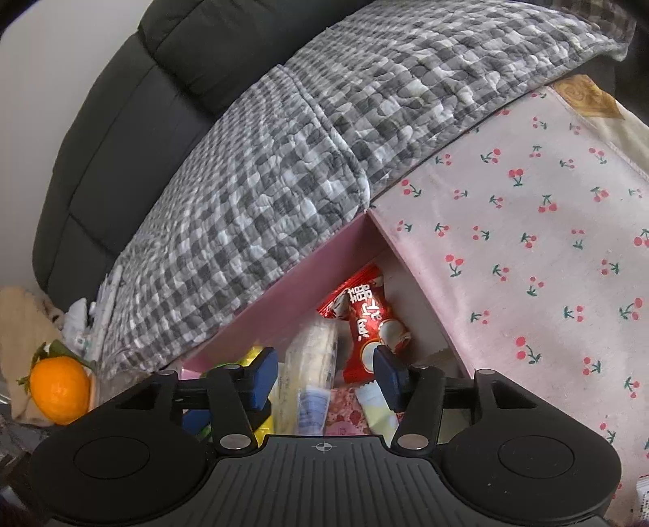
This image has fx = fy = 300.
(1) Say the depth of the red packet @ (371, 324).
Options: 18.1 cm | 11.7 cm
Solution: 18.1 cm
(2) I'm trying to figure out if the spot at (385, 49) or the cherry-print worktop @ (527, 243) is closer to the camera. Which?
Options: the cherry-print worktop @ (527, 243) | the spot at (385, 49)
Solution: the cherry-print worktop @ (527, 243)
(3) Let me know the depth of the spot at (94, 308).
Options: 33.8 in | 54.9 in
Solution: 33.8 in
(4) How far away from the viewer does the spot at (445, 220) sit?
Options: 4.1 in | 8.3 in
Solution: 8.3 in
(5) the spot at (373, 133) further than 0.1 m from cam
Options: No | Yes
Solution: Yes
